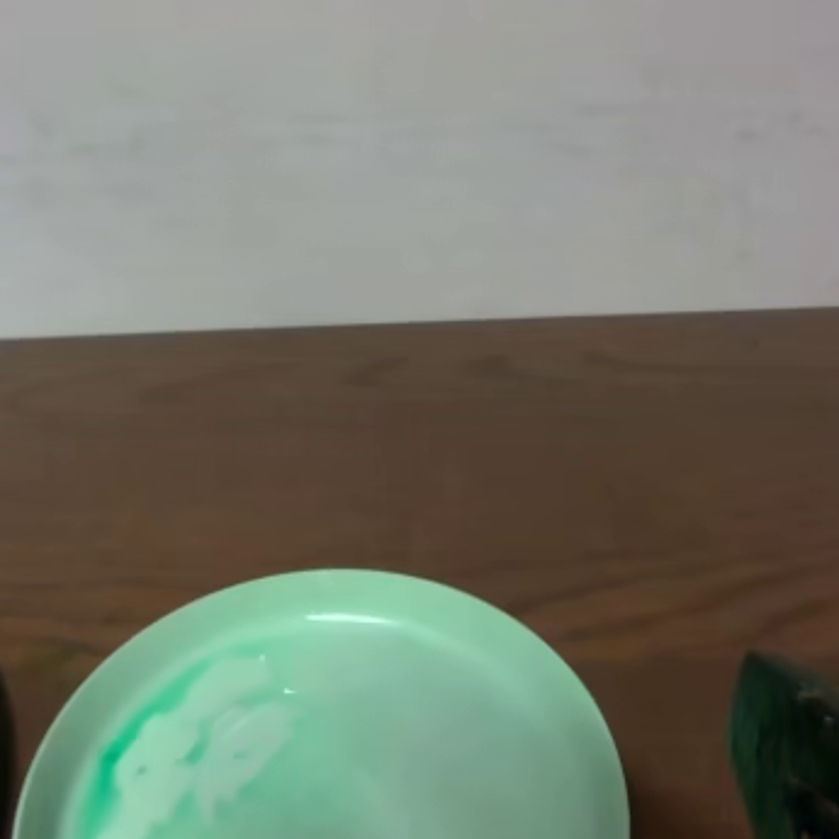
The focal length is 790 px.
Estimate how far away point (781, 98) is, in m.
0.524
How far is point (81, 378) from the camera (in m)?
0.554
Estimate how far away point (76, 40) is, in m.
0.512
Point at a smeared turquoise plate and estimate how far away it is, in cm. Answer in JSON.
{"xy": [334, 728], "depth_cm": 28.2}
